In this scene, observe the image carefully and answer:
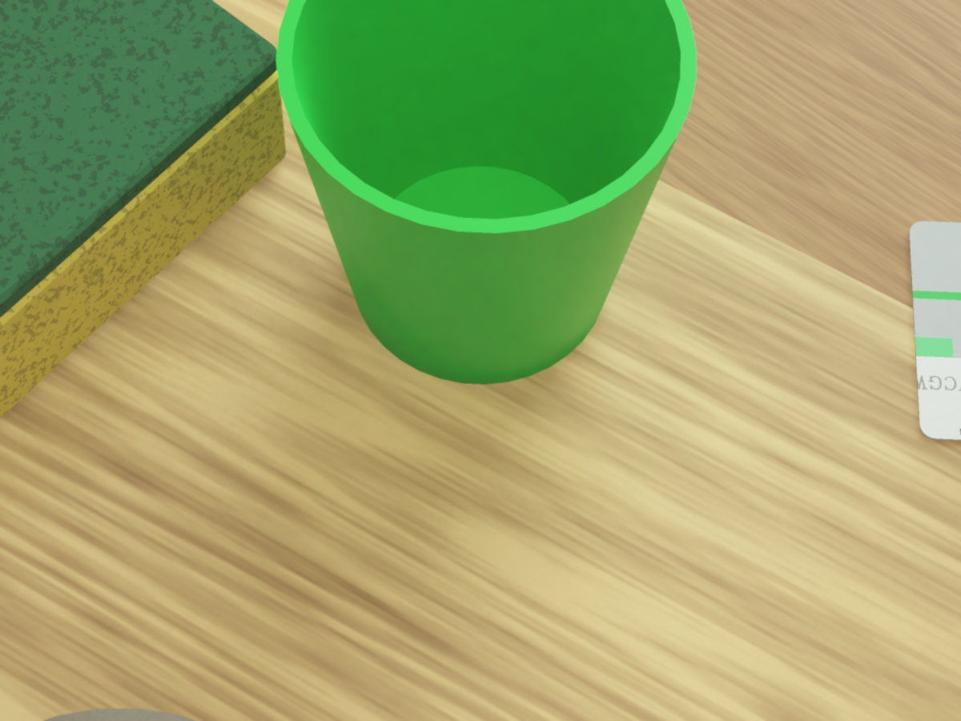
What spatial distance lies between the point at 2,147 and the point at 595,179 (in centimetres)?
12.5

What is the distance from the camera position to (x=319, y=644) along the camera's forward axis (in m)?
0.492

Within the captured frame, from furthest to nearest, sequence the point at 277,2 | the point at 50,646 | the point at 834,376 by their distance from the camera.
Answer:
the point at 277,2
the point at 834,376
the point at 50,646

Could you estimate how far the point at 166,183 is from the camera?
509mm

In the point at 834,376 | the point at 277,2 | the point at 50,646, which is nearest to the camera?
the point at 50,646

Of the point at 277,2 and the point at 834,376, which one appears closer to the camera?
the point at 834,376

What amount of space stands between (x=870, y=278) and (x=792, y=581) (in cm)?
7.5

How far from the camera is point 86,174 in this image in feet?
1.636

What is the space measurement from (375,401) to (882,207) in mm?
122

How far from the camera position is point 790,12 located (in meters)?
0.571

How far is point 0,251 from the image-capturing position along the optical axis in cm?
48.9

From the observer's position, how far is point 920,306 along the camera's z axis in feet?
1.745

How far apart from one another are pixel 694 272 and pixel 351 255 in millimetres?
87

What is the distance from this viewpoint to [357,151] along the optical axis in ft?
1.692

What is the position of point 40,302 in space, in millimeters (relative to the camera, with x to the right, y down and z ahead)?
(-89, -12, 497)

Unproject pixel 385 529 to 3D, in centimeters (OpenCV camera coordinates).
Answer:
(-1.9, 3.5, 50.5)

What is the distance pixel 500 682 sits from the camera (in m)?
0.489

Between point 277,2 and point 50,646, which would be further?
point 277,2

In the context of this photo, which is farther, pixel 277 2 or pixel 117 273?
pixel 277 2

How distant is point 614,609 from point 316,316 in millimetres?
92

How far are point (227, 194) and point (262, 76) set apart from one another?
0.032m

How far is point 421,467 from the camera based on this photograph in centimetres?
51.2

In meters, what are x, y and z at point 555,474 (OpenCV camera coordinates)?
(0.016, 0.024, 0.512)
